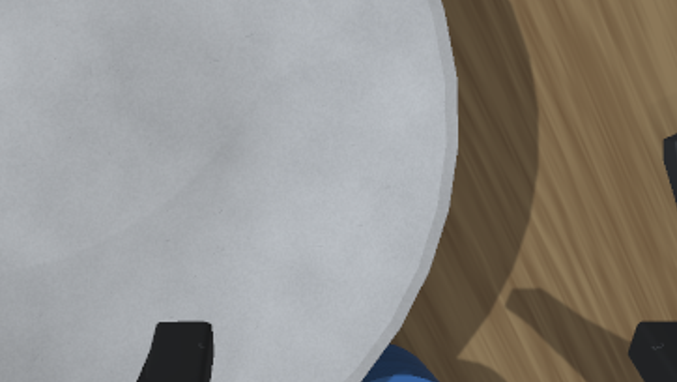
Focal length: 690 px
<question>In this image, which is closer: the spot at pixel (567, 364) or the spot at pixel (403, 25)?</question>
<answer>spot at pixel (403, 25)</answer>
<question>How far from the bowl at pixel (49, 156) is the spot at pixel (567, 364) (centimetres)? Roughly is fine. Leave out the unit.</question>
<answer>17</answer>
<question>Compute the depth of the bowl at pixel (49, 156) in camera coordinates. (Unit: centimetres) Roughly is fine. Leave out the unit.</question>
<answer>17</answer>
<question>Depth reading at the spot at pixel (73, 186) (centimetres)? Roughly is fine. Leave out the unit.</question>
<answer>17</answer>
